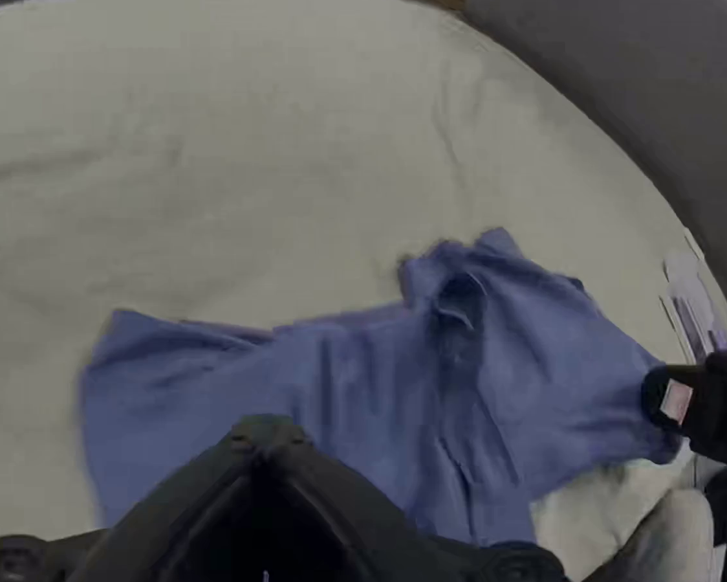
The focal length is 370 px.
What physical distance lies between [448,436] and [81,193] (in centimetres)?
32.4

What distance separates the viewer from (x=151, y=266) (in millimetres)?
223

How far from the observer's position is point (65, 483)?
0.133 m

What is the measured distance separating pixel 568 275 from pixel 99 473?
1.404 ft

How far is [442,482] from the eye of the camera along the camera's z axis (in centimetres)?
17.3

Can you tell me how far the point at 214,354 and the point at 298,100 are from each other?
1.119ft

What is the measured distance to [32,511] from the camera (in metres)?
0.115

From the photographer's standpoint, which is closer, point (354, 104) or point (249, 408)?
point (249, 408)

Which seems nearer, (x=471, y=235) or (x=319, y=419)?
(x=319, y=419)

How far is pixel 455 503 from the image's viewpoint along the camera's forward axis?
0.168 m

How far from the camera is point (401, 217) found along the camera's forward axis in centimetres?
32.7

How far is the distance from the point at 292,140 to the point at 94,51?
0.403m

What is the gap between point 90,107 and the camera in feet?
0.981

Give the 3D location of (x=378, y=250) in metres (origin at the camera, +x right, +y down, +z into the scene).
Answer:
(0.013, -0.032, 0.294)

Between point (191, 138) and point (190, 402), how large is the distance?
0.880 ft

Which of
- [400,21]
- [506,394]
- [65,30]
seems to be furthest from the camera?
[400,21]

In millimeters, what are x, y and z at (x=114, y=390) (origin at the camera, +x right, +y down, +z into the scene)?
(-134, 59, 166)

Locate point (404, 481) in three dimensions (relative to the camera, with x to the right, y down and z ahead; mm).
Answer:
(25, 95, 172)

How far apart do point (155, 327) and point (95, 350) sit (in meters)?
0.042

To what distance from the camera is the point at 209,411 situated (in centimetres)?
15.9

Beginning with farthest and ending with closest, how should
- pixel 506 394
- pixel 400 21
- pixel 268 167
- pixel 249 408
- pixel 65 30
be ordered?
1. pixel 400 21
2. pixel 65 30
3. pixel 268 167
4. pixel 506 394
5. pixel 249 408

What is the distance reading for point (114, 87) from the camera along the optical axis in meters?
0.332

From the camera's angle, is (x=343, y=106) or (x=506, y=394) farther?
(x=343, y=106)
